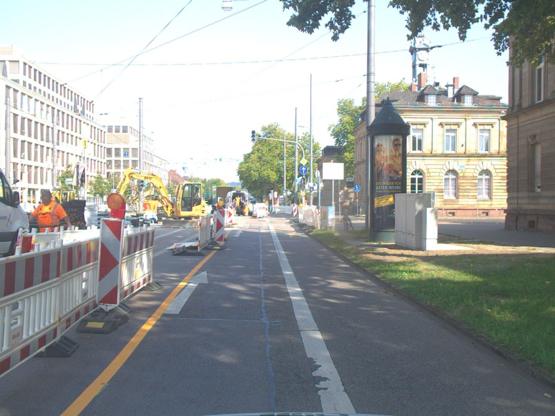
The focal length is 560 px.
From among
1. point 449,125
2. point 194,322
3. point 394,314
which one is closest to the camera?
point 194,322

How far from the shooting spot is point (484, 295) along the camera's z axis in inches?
318

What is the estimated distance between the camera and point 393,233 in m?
21.4

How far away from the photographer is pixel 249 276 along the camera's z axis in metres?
12.0

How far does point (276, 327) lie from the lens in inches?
286

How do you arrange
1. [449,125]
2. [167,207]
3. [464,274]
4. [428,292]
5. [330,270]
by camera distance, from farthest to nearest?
[449,125] → [167,207] → [330,270] → [464,274] → [428,292]

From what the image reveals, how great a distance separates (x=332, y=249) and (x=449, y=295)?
34.2ft

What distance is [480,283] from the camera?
31.6 ft

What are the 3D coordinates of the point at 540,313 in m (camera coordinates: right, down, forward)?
(3.42, 1.31, 7.30)

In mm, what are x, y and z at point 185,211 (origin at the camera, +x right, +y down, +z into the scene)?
(-5369, 188, 32664)

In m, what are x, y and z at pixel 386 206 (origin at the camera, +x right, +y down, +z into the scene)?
(4.15, -0.07, 21.38)

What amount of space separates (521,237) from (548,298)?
44.6ft

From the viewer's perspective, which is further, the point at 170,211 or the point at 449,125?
the point at 449,125

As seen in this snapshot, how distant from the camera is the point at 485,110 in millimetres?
55389

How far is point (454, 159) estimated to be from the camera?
182 feet

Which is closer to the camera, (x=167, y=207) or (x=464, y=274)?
(x=464, y=274)

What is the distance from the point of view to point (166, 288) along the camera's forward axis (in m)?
10.1

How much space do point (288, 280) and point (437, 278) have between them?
2.93 m

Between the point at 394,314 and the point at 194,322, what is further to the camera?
the point at 394,314

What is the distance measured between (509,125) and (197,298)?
76.5ft

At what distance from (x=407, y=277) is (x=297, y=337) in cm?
515

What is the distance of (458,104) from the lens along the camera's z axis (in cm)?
5548

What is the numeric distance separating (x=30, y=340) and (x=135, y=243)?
359cm
